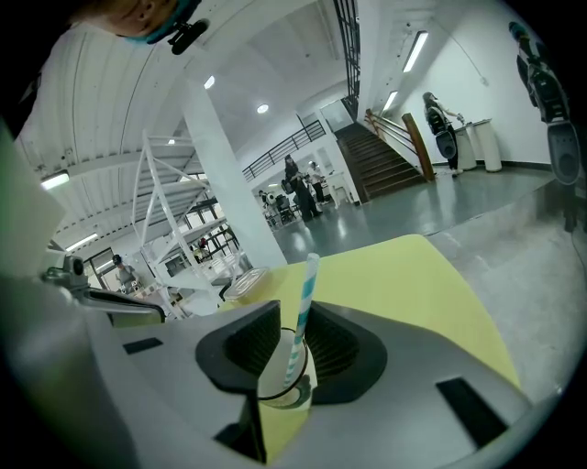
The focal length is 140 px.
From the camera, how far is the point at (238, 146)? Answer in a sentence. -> That's 6.86 meters.
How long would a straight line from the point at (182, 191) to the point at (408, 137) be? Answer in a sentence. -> I'd say 3.85 meters.
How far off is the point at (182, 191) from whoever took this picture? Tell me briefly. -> Close to 1.14 meters.
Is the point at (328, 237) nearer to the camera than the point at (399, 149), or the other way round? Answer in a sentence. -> I'd say the point at (328, 237).
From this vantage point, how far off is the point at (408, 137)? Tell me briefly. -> Close to 1.99 meters.
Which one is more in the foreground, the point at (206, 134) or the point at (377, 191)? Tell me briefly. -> Should be the point at (206, 134).
